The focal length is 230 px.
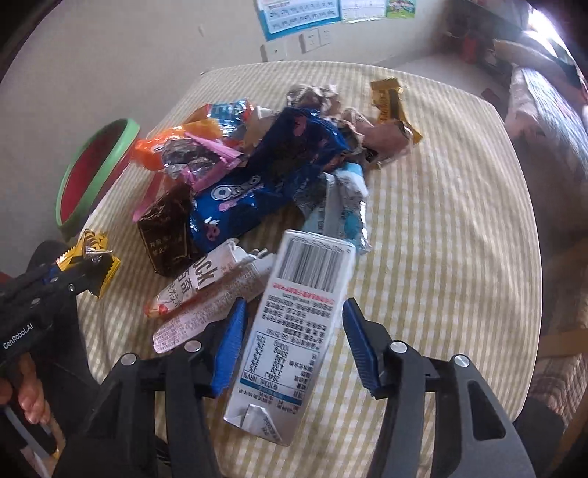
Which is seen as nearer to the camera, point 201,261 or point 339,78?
point 201,261

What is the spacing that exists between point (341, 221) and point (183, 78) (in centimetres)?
64.3

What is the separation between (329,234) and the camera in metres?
0.144

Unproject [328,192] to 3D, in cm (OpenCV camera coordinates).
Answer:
(2.1, -3.5, 14.0)

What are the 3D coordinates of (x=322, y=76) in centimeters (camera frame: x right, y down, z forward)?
(4.1, -25.3, 26.1)

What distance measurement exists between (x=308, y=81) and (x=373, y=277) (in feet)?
0.912

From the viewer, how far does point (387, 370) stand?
6.8cm

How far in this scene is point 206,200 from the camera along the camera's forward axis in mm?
146

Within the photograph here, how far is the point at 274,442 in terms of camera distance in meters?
0.081

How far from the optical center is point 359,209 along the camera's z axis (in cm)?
13.3

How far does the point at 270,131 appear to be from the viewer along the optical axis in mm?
149

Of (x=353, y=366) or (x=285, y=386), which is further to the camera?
(x=353, y=366)

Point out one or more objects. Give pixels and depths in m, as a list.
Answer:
- Pocky wrapper (206, 291): 0.131 m
- white milk carton (294, 331): 0.100 m
- blue Oreo bag (257, 184): 0.150 m

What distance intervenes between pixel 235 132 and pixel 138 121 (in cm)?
50.7

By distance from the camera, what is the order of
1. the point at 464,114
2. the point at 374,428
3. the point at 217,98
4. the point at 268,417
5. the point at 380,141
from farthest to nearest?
the point at 217,98
the point at 464,114
the point at 380,141
the point at 374,428
the point at 268,417

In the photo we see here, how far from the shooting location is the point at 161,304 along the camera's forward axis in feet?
0.434

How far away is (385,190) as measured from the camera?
179 mm

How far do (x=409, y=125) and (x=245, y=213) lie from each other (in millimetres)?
171
